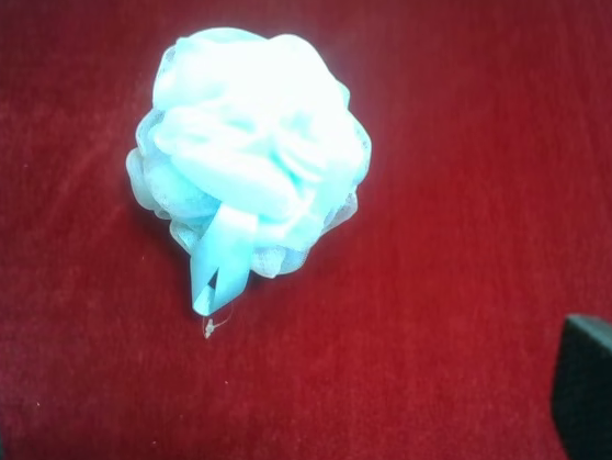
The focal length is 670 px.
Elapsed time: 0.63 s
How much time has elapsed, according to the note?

The elapsed time is 0.63 s.

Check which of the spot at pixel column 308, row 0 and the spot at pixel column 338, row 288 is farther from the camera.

The spot at pixel column 308, row 0 is more distant.

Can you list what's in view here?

There is a pale blue mesh pouf with a ribbon loop on a red surface, plus a dark shape at the right edge that is probably part of the gripper.

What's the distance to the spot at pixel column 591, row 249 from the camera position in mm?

It's about 409 millimetres away.

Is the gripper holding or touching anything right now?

No, the gripper doesn't appear to be holding or touching anything.

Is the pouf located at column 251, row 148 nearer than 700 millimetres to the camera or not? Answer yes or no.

Yes

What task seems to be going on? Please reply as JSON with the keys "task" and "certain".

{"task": "possibly reaching for the light blue item on the red surface", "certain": false}

